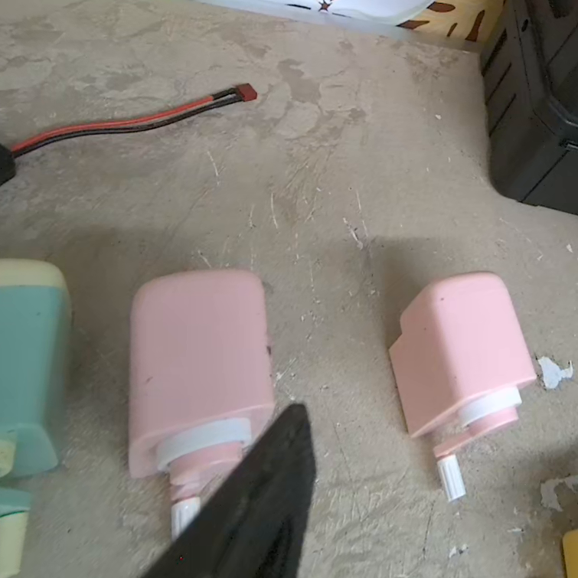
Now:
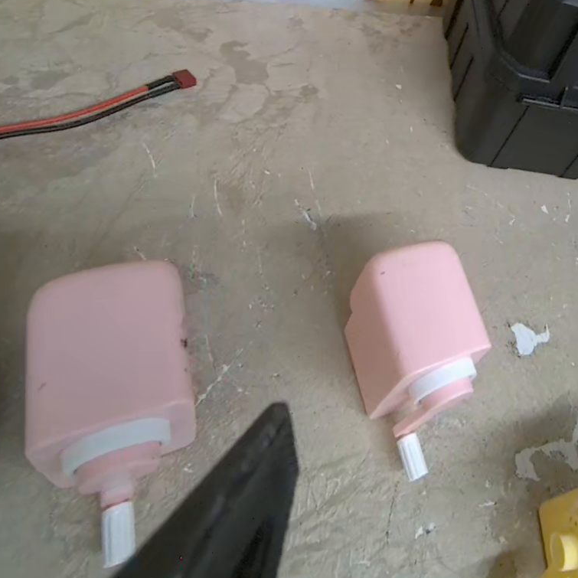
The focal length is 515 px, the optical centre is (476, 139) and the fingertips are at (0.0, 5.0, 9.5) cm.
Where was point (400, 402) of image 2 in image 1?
[441, 423]
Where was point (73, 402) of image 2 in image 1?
[174, 398]
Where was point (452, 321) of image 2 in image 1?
[502, 351]
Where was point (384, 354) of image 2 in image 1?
[439, 377]
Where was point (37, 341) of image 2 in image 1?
[143, 337]
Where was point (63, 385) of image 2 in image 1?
[166, 381]
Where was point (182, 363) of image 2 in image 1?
[267, 369]
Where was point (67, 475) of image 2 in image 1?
[161, 467]
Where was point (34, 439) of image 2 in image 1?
[140, 430]
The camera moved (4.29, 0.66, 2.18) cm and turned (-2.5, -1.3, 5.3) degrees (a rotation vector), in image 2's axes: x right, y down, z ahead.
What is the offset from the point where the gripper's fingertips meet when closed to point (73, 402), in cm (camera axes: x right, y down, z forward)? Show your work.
In image 1: (174, 398)
Lens distortion: small
With the camera's turn undone = (174, 398) rotated by (2.5, 1.3, -5.3) degrees = (219, 393)
Disparity in x = 219 - 73 = 146 px
Pixels from centre = 219 - 476 = -257 px
Depth = (focal length * move right - pixels from centre * move ahead) / disparity = (515 * 4.29 - (-257) * 2.18) / 146 = (2209.35 - (-560.26)) / 146 = 2769.61 / 146 = 19.0 cm
Right of the camera ≈ -14.9 cm
Down from the camera ≈ 9.1 cm
Offset = (right, down, depth) - fingertips = (-14.9, 9.1, 19.0) - (0.0, 5.0, 9.5) = (-14.9, 4.1, 9.5) cm
Between the fingers? no
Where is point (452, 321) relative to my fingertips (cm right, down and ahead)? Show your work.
In image 1: (502, 351)
Lens distortion: small
With the camera's turn undone = (502, 351) rotated by (2.5, 1.3, -5.3) degrees = (531, 322)
Disparity in x = 531 - 452 = 79 px
Pixels from centre = 531 - 476 = 55 px
Depth = (focal length * move right - pixels from centre * move ahead) / disparity = (515 * 4.29 - 55 * 2.18) / 79 = (2209.35 - 119.9) / 79 = 2089.45 / 79 = 26.4 cm
Right of the camera ≈ -1.2 cm
Down from the camera ≈ 8.8 cm
Offset = (right, down, depth) - fingertips = (-1.2, 8.8, 26.4) - (0.0, 5.0, 9.5) = (-1.2, 3.8, 16.9) cm
Between the fingers? no
